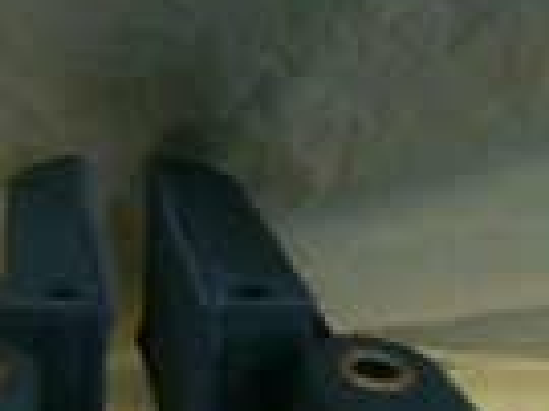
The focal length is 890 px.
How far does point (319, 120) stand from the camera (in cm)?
11.0

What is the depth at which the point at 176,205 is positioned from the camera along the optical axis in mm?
96

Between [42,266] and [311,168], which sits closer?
[42,266]

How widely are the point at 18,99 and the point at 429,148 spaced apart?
52mm

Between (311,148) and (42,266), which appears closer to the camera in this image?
(42,266)

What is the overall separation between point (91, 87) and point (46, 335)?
35mm

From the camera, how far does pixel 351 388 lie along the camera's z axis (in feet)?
0.239

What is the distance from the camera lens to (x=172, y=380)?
0.299 ft

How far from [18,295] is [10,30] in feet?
0.104

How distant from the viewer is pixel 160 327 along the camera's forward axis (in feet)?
0.315

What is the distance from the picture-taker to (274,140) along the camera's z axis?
0.366 feet

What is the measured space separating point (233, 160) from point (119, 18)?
1.05 inches

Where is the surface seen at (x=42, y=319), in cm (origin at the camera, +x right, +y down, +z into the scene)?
(-2.0, 1.0, 7.6)

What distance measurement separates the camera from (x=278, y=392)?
0.082m

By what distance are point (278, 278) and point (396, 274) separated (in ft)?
0.177

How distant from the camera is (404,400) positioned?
2.83 inches

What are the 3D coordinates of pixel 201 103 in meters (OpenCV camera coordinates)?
(-0.009, -0.012, 0.105)

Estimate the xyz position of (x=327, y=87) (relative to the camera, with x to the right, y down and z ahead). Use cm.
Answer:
(0.5, -1.4, 10.5)

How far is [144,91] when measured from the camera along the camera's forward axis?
10.2 cm
